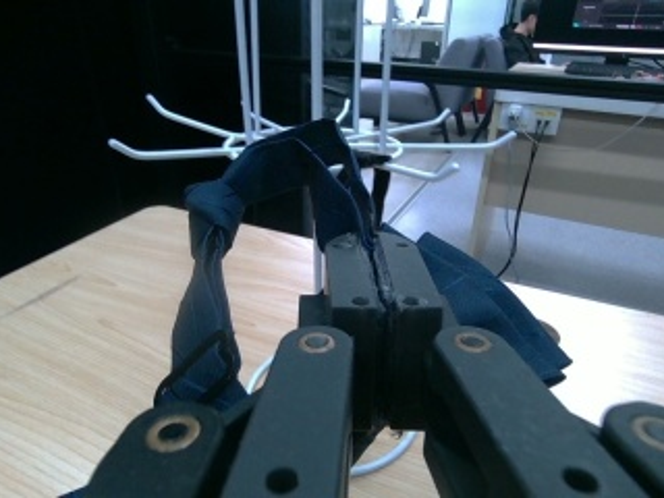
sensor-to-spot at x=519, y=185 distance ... 146.2 centimeters
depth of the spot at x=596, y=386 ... 37.2 centimeters
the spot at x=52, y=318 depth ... 44.0 centimeters
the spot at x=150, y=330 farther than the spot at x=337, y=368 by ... 35.9 centimeters
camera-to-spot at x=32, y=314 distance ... 44.4 centimeters
